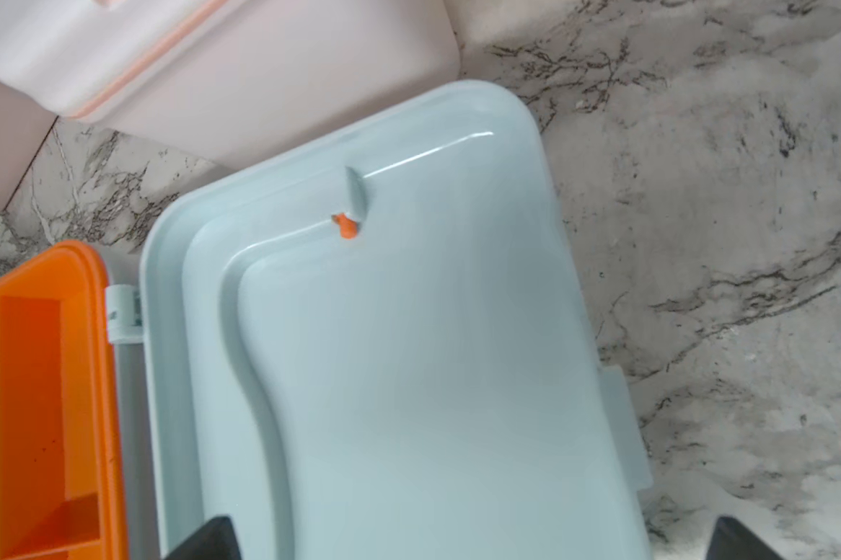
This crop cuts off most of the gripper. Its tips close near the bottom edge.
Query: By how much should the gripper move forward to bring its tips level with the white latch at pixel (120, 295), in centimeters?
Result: ~10.5 centimeters
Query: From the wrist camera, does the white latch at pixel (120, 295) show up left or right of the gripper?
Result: Left
